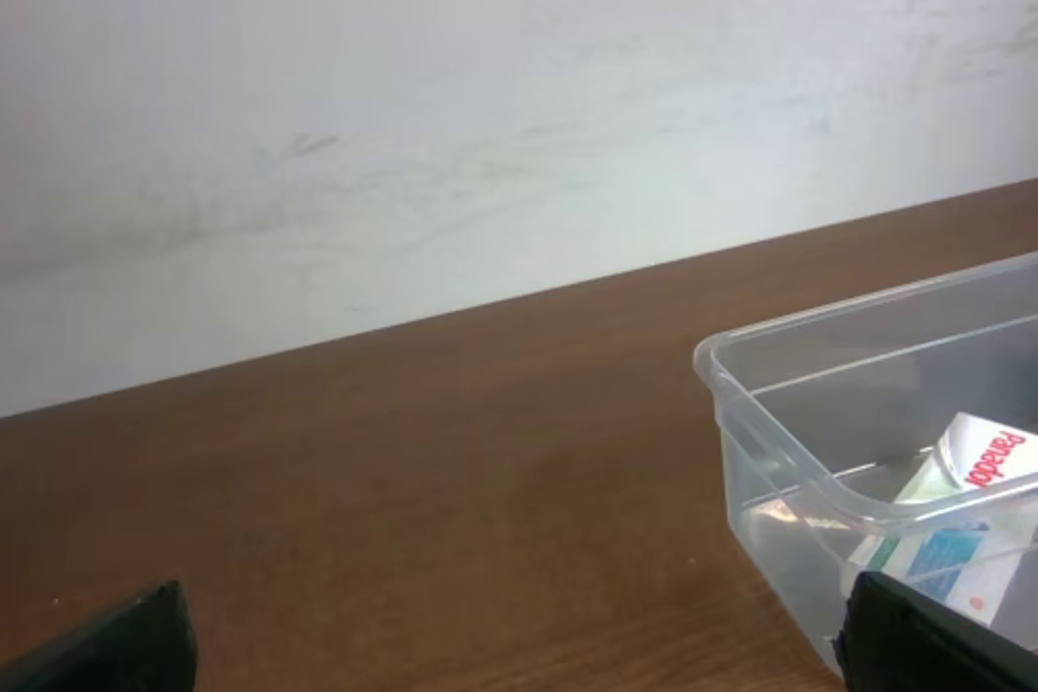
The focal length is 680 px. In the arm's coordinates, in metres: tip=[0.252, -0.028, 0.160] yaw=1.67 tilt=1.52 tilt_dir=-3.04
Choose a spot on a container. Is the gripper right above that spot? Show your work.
Container: at (999, 342)
Spot straight below the gripper: below the picture
Error right in the picture ≈ 0.225 m
Error up in the picture ≈ 0.234 m
Picture right, in the arm's axes = (cos(yaw), sin(yaw)) = (cos(1.67), sin(1.67)) = (-0.099, 0.995)
Picture up, in the arm's axes = (-sin(yaw), cos(yaw)) = (-0.995, -0.099)
Move = error right × picture right + error up × picture up = 0.225 × (-0.099, 0.995) + 0.234 × (-0.995, -0.099) = (-0.255, 0.201) m
New position = tip + move = (0.252, -0.028) + (-0.255, 0.201) = (-0.003, 0.173) m
Distance to move = √((-0.255)² + 0.201²) = 0.325 m
Lined up (within 0.02 m)? 0.325 ≥ 0.02, so no
